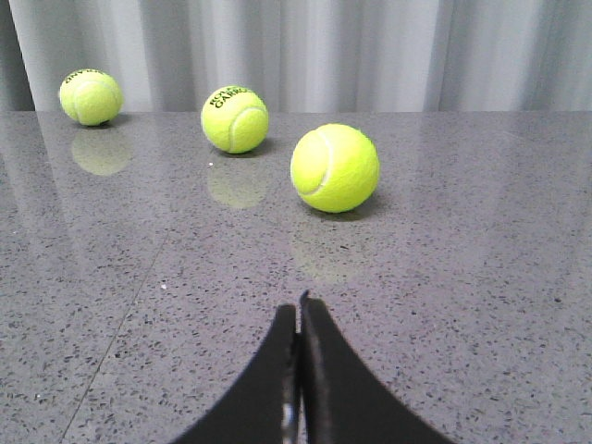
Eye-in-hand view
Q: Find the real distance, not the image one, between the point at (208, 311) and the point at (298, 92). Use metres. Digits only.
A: 0.461
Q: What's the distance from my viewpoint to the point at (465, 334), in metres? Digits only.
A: 0.232
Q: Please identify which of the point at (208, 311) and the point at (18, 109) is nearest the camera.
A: point at (208, 311)
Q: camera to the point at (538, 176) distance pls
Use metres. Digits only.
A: 0.426
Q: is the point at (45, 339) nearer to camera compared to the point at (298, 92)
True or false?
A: True
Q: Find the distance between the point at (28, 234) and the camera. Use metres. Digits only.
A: 0.322
